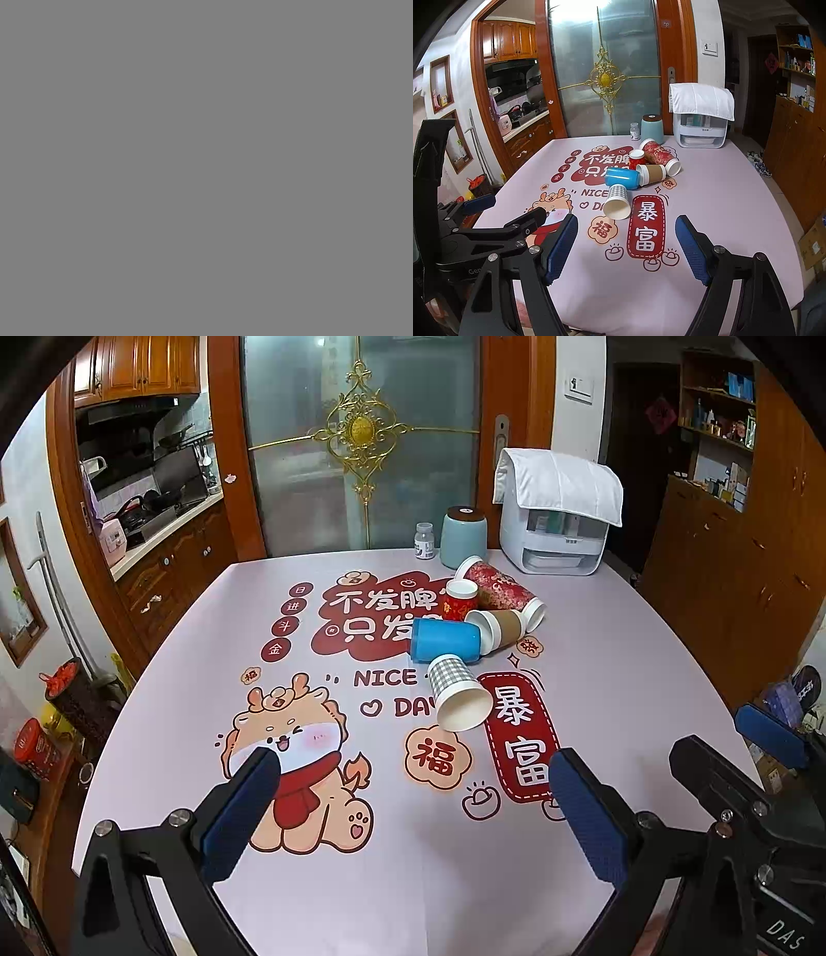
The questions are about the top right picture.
**For this image, is point (650, 220) less than 0.2m away from the camera?**
no

**Let me know whether the small red cup at (636, 158) is farther from the camera than 0.8m.**
no

**The long red patterned cup at (658, 154) — depth? [m]**
Looks like 0.557m.

**Does the camera see the checked cup at (618, 202) from a shorter distance than the brown cup at (651, 174)?**
yes

**Find the depth of the blue cup at (623, 178). [m]**
The depth is 0.490m.

**How far does the camera sit from point (672, 265)? [m]**
0.307m from the camera.

